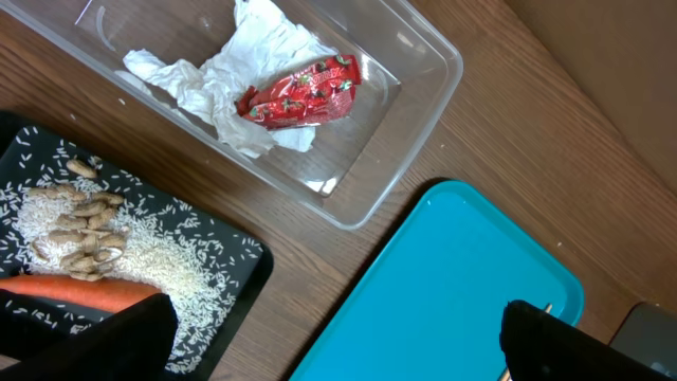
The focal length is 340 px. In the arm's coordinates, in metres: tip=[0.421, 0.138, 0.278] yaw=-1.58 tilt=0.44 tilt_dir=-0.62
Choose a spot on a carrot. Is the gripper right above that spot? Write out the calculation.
Carrot: at (109, 295)
Spot straight below the gripper: (269, 196)
Error right in the image ≈ -0.150 m
Error up in the image ≈ -0.089 m
Image right, in the arm's axes = (cos(yaw), sin(yaw)) = (cos(-1.58), sin(-1.58)) = (-0.009, -1.000)
Image up, in the arm's axes = (-sin(yaw), cos(yaw)) = (1.000, -0.009)
Move = error right × image right + error up × image up = -0.150 × (-0.009, -1.000) + (-0.089) × (1.000, -0.009) = (-0.088, 0.151) m
New position = tip + move = (0.421, 0.138) + (-0.088, 0.151) = (0.333, 0.289) m
Length of the move = √((-0.088)² + 0.151²) = 0.175 m
Lined up (within 0.02 m)? 0.175 ≥ 0.02, so no
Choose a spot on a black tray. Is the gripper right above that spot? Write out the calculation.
Black tray: at (250, 271)
Spot straight below the gripper: (269, 196)
Error right in the image ≈ -0.021 m
Error up in the image ≈ -0.080 m
Image right, in the arm's axes = (cos(yaw), sin(yaw)) = (cos(-1.58), sin(-1.58)) = (-0.009, -1.000)
Image up, in the arm's axes = (-sin(yaw), cos(yaw)) = (1.000, -0.009)
Move = error right × image right + error up × image up = -0.021 × (-0.009, -1.000) + (-0.080) × (1.000, -0.009) = (-0.080, 0.022) m
New position = tip + move = (0.421, 0.138) + (-0.080, 0.022) = (0.341, 0.160) m
Length of the move = √((-0.080)² + 0.022²) = 0.083 m
Lined up (within 0.02 m)? 0.083 ≥ 0.02, so no
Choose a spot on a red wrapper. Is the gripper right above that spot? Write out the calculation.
Red wrapper: at (309, 98)
Spot straight below the gripper: (269, 196)
Error right in the image ≈ 0.032 m
Error up in the image ≈ 0.094 m
Image right, in the arm's axes = (cos(yaw), sin(yaw)) = (cos(-1.58), sin(-1.58)) = (-0.009, -1.000)
Image up, in the arm's axes = (-sin(yaw), cos(yaw)) = (1.000, -0.009)
Move = error right × image right + error up × image up = 0.032 × (-0.009, -1.000) + 0.094 × (1.000, -0.009) = (0.094, -0.033) m
New position = tip + move = (0.421, 0.138) + (0.094, -0.033) = (0.515, 0.105) m
Length of the move = √(0.094² + (-0.033)²) = 0.100 m
Lined up (within 0.02 m)? 0.100 ≥ 0.02, so no
